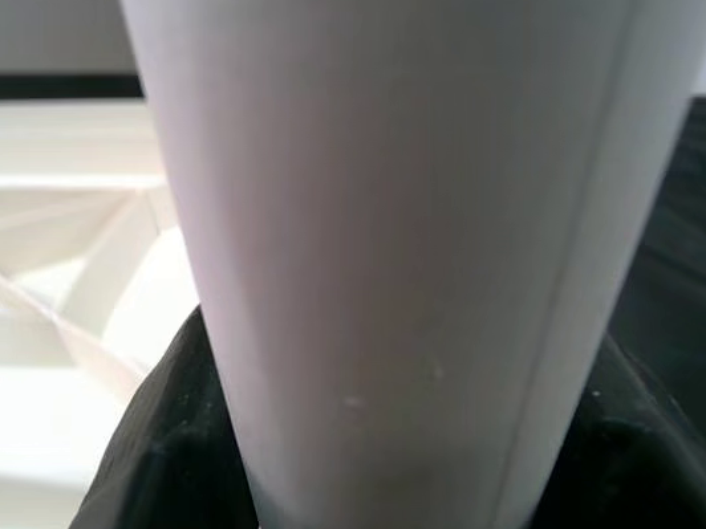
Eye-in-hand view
Estimate how far from the lens the point at column 178, row 378 is. Answer: about 6.4 cm
Please tell me the depth of the point at column 516, row 523 as seen from the camera. Answer: about 6.3 cm
What's the camera's distance to the point at column 617, row 66? Answer: about 4.3 cm
